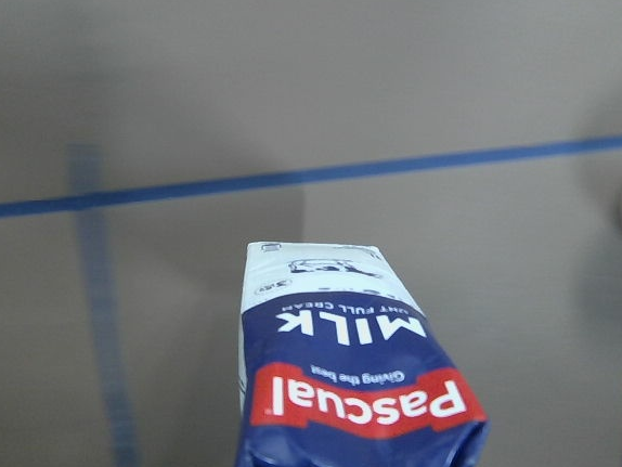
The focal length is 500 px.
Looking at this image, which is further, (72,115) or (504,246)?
(504,246)

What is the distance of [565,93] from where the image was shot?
0.339 meters

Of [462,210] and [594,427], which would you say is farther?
[594,427]

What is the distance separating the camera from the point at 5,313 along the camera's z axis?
13.25 inches

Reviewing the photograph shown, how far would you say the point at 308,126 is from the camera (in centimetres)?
32.7

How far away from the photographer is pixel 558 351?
0.378 metres

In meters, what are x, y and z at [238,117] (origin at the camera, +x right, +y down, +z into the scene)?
(-0.046, -0.074, 0.321)

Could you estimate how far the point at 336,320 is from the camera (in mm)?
173

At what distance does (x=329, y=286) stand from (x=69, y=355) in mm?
236

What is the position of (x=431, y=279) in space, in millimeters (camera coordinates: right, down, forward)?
(85, 32, 356)

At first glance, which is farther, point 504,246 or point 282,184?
point 504,246

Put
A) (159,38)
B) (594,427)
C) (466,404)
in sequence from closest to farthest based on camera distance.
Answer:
(466,404) → (159,38) → (594,427)

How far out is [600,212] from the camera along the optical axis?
35.9 centimetres

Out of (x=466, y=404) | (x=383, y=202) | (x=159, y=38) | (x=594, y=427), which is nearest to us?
(x=466, y=404)

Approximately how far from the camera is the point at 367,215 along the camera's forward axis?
1.121ft

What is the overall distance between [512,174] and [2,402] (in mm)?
385

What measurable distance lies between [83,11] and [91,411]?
264 mm

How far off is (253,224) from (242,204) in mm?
15

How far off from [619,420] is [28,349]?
0.443m

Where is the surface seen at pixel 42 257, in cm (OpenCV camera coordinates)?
(-17.5, 1.6, 33.2)

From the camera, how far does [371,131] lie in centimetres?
33.1

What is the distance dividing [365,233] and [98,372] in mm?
208

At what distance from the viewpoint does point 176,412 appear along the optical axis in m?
0.359
